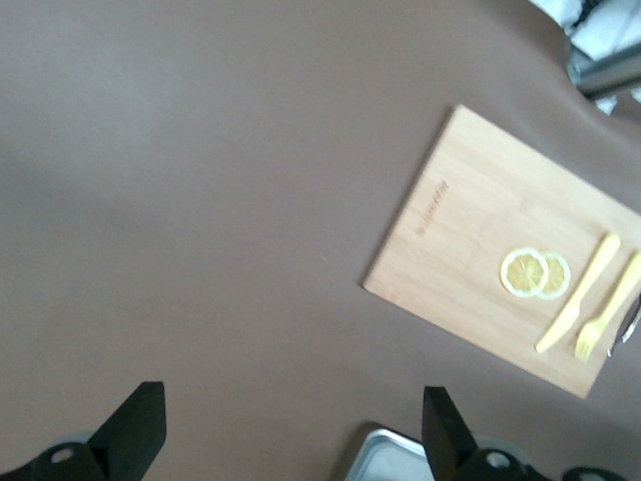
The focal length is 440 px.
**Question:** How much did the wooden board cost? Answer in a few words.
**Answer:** Can't tell from the photo.

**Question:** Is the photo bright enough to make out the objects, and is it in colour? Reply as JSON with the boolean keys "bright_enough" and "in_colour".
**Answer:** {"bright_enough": true, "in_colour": true}

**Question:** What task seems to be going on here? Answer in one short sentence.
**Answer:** A robot or hand-held gripper seems to be working over a table set with kitchen items.

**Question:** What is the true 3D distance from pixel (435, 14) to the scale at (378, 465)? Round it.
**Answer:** That's roughly 53 centimeters.

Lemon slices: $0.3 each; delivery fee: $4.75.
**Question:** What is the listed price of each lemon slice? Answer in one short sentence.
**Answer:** Each lemon slice is listed at $0.3.

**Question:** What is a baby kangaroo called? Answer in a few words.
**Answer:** A joey.

